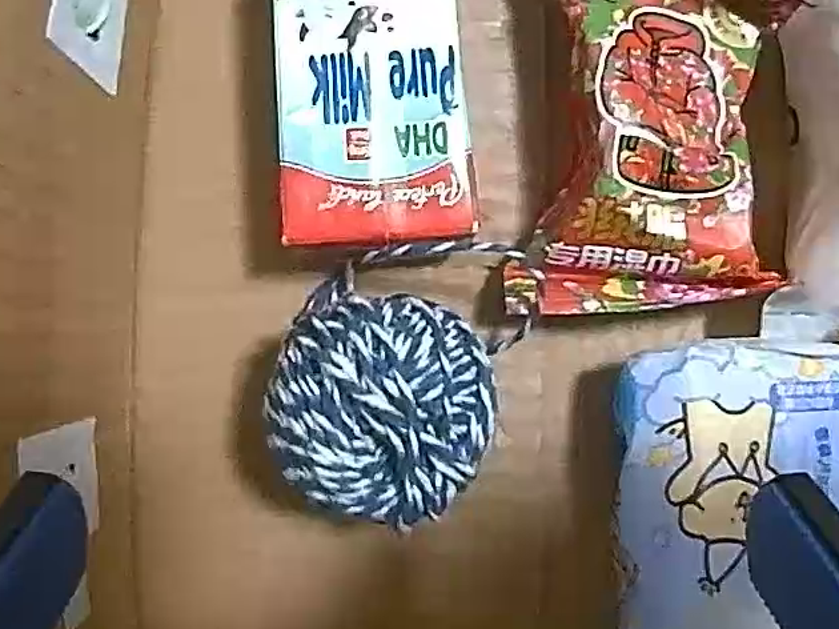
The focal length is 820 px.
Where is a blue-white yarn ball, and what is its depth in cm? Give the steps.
Position in the image: (373, 353)
Edges: (343, 513), (420, 297)
Apparent size = √((420 − 343)² + (513 − 297)²) = 229 px
Physical size ≈ 5.8 cm
Depth = focal length × physical size ÷ apparent size = 820 × 5.8 ÷ 229 = 20.8 cm
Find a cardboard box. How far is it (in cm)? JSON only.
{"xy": [143, 268], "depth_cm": 24.2}
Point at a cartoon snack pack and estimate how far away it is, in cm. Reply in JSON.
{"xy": [646, 220], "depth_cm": 22.1}
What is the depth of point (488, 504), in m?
0.24
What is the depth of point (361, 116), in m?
0.21
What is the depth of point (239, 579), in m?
0.23
